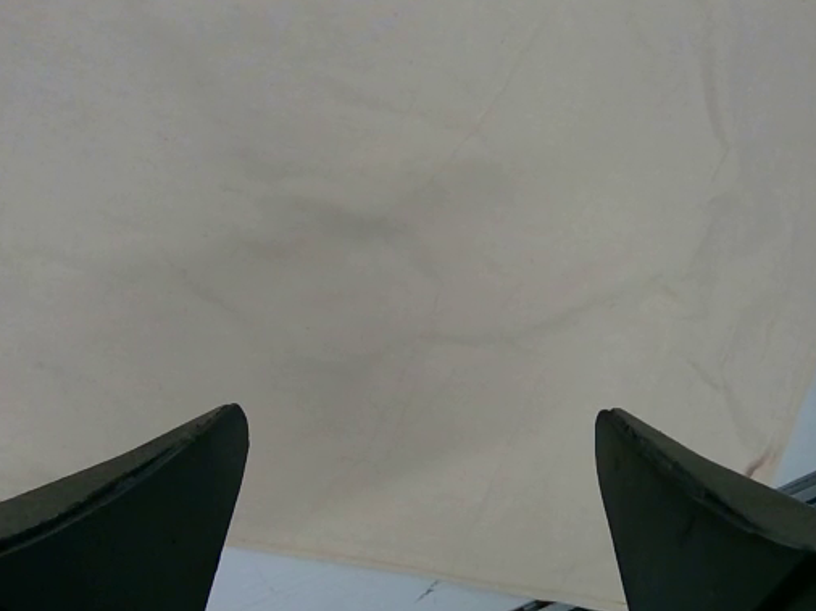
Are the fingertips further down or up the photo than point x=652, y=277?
down
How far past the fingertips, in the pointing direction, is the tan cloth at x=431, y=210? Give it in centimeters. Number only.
18.0
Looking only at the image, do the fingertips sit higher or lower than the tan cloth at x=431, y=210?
lower
